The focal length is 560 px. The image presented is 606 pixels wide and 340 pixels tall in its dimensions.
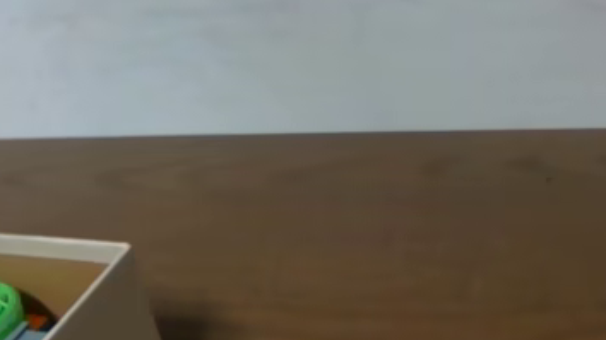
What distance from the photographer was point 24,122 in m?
0.686

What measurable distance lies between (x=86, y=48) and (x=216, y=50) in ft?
0.484

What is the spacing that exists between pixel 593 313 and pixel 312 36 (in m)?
0.373

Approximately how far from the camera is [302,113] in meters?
0.615

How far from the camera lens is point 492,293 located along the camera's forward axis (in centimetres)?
35.9

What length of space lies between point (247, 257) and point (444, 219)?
16.0 centimetres

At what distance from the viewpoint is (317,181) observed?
522 mm

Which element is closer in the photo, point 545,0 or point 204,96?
point 545,0

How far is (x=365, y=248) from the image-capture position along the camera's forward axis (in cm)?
42.1

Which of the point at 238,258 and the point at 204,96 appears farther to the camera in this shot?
the point at 204,96

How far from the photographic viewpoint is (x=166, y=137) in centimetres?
65.7

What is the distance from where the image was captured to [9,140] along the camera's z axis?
27.37 inches

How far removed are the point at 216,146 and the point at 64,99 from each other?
0.636ft

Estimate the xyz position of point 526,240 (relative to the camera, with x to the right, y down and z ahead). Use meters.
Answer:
(0.169, 0.053, 0.408)

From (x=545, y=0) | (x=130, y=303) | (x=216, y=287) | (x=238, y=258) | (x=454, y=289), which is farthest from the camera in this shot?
(x=545, y=0)

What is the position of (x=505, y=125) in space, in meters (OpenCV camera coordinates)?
(0.216, -0.047, 0.582)

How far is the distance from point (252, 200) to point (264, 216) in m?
0.032

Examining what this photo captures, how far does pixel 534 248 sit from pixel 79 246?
12.09 inches

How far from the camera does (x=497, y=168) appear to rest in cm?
51.1

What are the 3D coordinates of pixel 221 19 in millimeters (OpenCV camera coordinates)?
(-82, -153, 586)

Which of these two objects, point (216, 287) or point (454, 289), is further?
point (216, 287)

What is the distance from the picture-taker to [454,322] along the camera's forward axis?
0.340 metres

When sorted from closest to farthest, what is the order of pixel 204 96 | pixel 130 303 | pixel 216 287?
pixel 130 303 < pixel 216 287 < pixel 204 96
